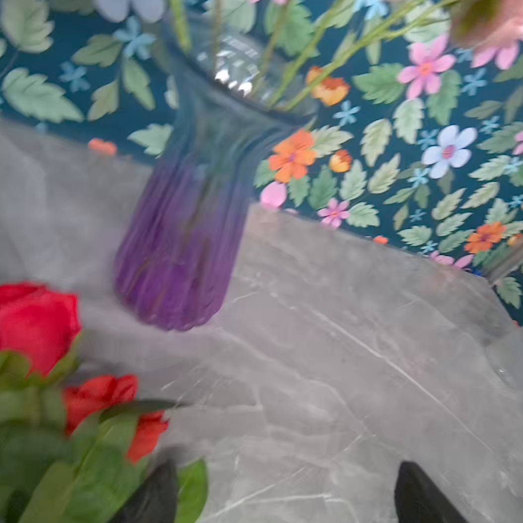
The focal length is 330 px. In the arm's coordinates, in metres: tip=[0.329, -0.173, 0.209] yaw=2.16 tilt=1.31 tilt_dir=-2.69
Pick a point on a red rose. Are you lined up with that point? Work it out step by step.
Red rose: pixel (106, 391)
Spot straight below the gripper: below the picture
Gap right in the picture: about -0.063 m
Gap up in the picture: about 0.086 m
Picture right, in the arm's axes = (cos(yaw), sin(yaw)) = (cos(2.16), sin(2.16)) = (-0.556, 0.831)
Picture up, in the arm's axes = (-sin(yaw), cos(yaw)) = (-0.831, -0.556)
Move = gap right * picture right + gap up * picture up = -0.063 * (-0.556, 0.831) + 0.086 * (-0.831, -0.556) = (-0.036, -0.100) m
Goal = tip + move = (0.329, -0.173) + (-0.036, -0.100) = (0.293, -0.273) m
Length of the move = sqrt((-0.036)^2 + (-0.100)^2) = 0.106 m
Lined up (within 0.02 m)? 0.106 >= 0.02, so no
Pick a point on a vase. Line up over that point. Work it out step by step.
Vase: pixel (175, 259)
Spot straight below the gripper: below the picture
Gap right in the picture: about -0.050 m
Gap up in the picture: about 0.174 m
Picture right, in the arm's axes = (cos(yaw), sin(yaw)) = (cos(2.16), sin(2.16)) = (-0.556, 0.831)
Picture up, in the arm's axes = (-sin(yaw), cos(yaw)) = (-0.831, -0.556)
Move = gap right * picture right + gap up * picture up = -0.050 * (-0.556, 0.831) + 0.174 * (-0.831, -0.556) = (-0.117, -0.138) m
Goal = tip + move = (0.329, -0.173) + (-0.117, -0.138) = (0.212, -0.311) m
Length of the move = sqrt((-0.117)^2 + (-0.138)^2) = 0.181 m
Lined up to begin with (within 0.02 m)? 0.181 >= 0.02, so no
